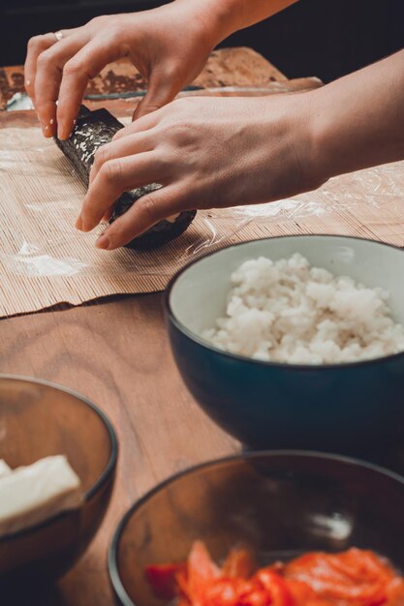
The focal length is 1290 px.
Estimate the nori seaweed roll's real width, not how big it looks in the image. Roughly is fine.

Best guess: 5 centimeters.

